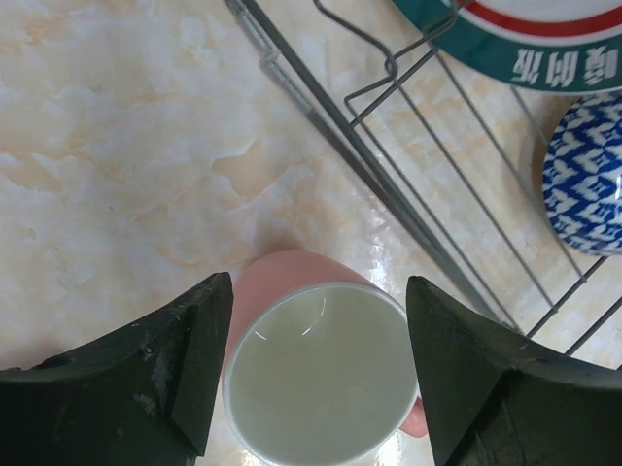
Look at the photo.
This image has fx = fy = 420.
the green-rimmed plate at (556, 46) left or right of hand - Right
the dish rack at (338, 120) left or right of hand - Right
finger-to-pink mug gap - 9.4 centimeters
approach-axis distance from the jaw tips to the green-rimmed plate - 12.0 centimeters
